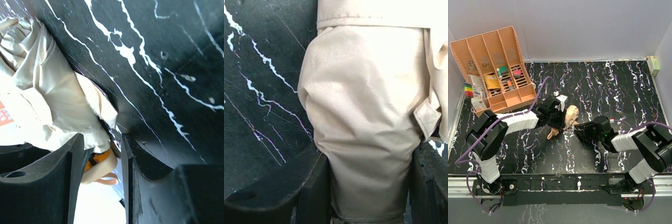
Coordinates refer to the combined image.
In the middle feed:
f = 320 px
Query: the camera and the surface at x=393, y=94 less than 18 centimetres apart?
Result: yes
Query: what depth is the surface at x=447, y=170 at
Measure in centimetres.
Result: 9.3 centimetres from the camera.
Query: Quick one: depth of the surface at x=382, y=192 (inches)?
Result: 4.6 inches or so.
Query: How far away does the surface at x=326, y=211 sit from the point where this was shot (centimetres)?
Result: The depth is 11.2 centimetres.
